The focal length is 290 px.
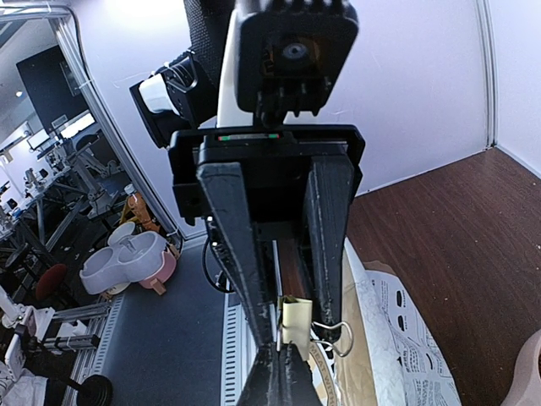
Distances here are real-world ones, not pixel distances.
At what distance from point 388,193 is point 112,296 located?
815 millimetres

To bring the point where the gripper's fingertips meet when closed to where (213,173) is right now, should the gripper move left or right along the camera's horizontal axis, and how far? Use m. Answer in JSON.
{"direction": "left", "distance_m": 0.028}

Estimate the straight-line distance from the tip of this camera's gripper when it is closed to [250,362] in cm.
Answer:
43.0

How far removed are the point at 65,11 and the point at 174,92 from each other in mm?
564

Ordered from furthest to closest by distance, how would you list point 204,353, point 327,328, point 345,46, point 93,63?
point 93,63 → point 204,353 → point 327,328 → point 345,46

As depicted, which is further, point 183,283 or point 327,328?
point 183,283

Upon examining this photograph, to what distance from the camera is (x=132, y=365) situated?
50.5cm

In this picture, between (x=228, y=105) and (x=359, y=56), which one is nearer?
(x=228, y=105)

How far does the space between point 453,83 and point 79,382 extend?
4.042 ft

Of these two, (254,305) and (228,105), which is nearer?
(254,305)

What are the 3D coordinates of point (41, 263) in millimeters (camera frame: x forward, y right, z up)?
(2421, -2604, -700)

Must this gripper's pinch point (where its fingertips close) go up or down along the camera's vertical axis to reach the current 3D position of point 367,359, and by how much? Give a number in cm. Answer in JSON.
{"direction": "down", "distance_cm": 5.2}

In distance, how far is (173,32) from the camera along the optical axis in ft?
1.74

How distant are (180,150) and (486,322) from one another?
1.622 feet

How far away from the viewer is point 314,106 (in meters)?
0.12

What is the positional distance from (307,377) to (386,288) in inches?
9.26

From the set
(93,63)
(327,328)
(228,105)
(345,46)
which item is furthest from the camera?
(93,63)

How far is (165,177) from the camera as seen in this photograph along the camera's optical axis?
2.360 ft

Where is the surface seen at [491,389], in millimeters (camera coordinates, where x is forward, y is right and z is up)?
(264, 309, -269)

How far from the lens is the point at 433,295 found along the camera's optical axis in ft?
1.42

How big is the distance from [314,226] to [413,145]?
718 mm

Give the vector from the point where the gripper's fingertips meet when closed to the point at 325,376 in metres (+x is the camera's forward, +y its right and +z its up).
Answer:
(0.018, 0.021, -0.024)

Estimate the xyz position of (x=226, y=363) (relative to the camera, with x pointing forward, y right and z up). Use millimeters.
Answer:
(464, -89, -297)

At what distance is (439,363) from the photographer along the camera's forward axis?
226 millimetres

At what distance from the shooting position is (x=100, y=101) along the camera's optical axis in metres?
0.59

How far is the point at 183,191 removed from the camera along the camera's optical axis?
15.5 centimetres

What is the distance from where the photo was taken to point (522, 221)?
0.45 metres
